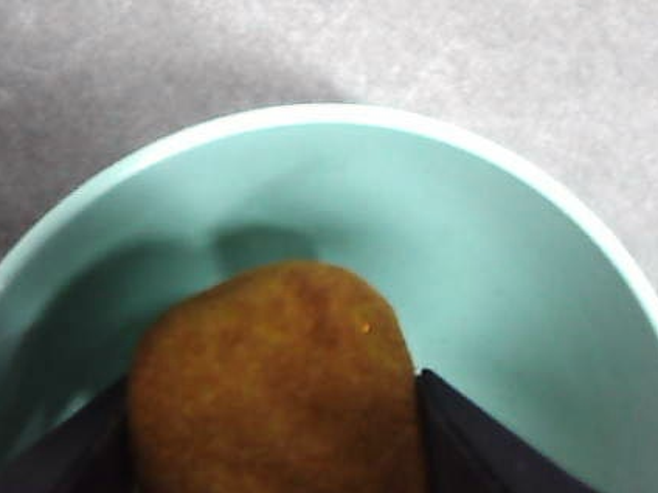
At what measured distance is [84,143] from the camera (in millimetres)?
154

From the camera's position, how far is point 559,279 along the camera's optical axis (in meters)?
0.13

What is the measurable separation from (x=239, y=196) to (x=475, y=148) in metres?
0.04

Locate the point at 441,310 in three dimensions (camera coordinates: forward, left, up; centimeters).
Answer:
(15.5, -2.4, -1.4)

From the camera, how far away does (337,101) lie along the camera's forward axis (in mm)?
168

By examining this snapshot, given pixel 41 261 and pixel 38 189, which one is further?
pixel 38 189

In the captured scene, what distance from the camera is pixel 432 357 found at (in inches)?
6.48

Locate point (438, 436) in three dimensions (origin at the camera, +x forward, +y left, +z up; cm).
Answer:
(10.6, -1.6, -2.8)

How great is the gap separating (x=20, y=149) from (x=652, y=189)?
0.15 meters

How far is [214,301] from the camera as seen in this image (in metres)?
0.12

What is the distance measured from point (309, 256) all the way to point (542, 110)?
7.3 cm

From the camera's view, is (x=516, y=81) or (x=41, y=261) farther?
(x=516, y=81)

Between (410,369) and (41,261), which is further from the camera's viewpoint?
(410,369)

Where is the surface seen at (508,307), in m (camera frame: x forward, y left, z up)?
(0.142, -0.035, -0.012)

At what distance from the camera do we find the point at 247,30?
0.539ft

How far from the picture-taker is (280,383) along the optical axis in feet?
0.35

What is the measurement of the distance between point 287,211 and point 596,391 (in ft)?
0.21

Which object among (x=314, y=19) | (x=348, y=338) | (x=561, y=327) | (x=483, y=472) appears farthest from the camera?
(x=314, y=19)

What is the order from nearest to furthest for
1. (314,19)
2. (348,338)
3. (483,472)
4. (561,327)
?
(483,472) < (348,338) < (561,327) < (314,19)

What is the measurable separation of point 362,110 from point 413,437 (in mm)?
52

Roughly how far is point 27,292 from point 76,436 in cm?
2.2

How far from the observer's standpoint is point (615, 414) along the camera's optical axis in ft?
0.43

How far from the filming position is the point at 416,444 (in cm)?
11.3
